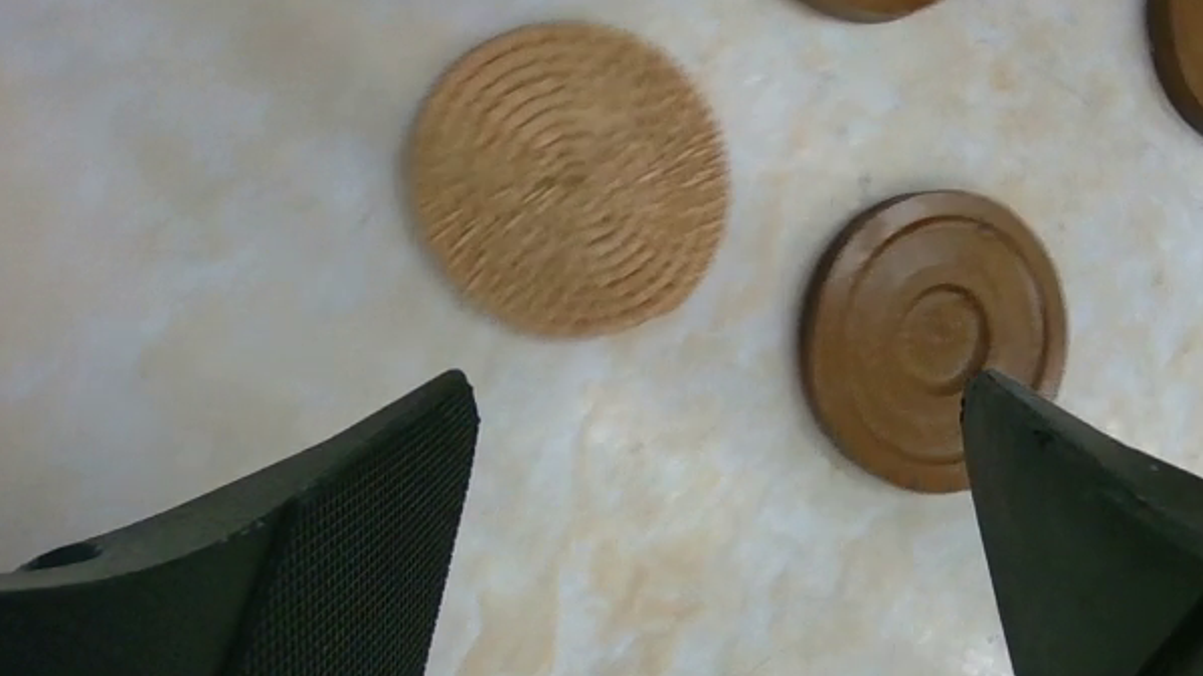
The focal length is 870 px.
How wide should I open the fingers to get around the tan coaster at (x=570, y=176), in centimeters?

10.0

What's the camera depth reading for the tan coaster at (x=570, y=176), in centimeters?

26.7

